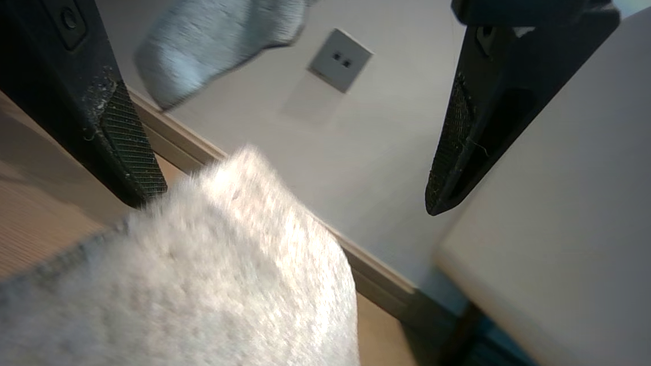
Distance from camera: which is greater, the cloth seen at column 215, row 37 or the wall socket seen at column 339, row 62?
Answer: The wall socket.
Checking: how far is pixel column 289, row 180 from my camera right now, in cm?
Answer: Depth: 71.4 cm.
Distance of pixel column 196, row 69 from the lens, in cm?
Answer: About 39.0 cm from the camera.
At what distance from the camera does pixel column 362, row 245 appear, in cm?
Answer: 72.7 cm from the camera.
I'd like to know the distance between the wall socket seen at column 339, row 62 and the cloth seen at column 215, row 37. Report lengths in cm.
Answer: Straight line: 34.3 cm.
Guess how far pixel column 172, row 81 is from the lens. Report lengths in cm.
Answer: The depth is 37.9 cm.
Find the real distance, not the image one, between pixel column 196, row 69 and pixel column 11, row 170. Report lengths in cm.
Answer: It comes to 20.2 cm.
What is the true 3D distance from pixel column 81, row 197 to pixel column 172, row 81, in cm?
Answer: Approximately 15.6 cm.
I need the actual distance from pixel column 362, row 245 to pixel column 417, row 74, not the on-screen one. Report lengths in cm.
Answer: ~34.5 cm
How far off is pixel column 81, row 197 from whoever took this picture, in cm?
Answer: Estimated at 38.4 cm.
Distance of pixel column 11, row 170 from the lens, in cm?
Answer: Around 34.7 cm.
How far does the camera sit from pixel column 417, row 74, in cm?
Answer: 70.3 cm.
